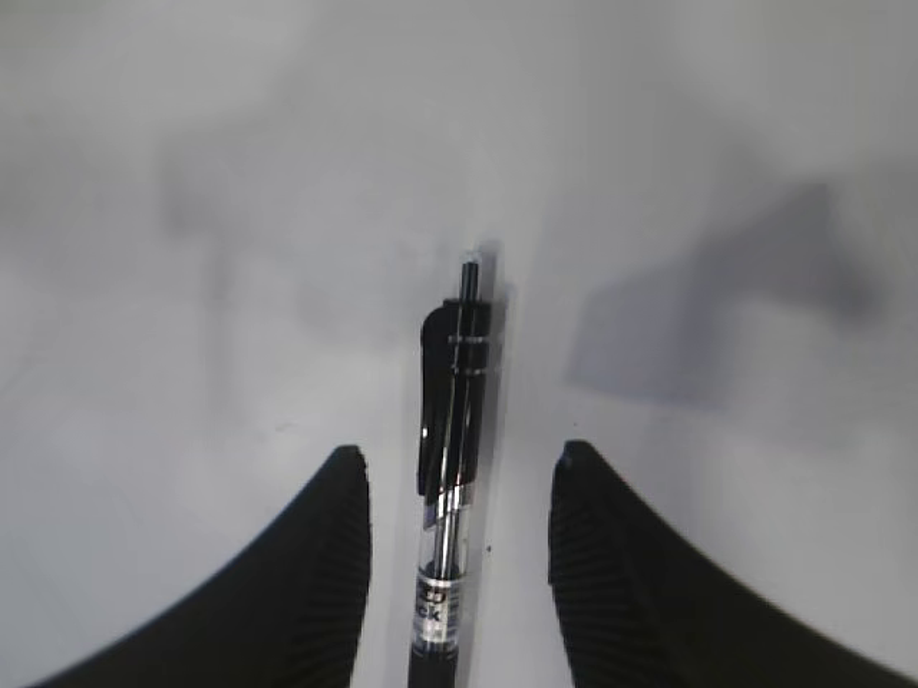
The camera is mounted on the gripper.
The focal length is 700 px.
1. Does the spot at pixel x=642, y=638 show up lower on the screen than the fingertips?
yes
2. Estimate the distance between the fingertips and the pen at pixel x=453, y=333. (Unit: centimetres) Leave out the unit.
4.5
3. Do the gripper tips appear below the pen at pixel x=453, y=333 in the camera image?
yes
